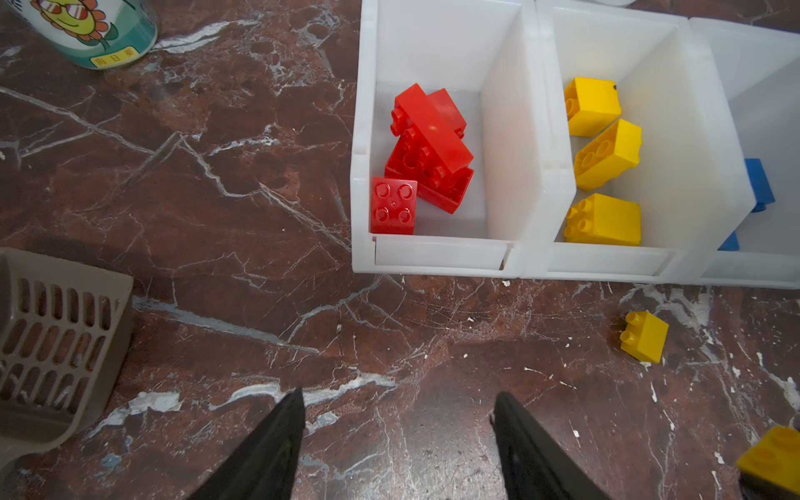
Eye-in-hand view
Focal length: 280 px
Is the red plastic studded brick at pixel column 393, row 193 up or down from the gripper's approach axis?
The gripper should go up.

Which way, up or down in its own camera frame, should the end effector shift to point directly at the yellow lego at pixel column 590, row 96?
Up, in the camera frame.

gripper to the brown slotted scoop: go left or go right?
Easy: left.

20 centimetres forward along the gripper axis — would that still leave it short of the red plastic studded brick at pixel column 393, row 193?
No

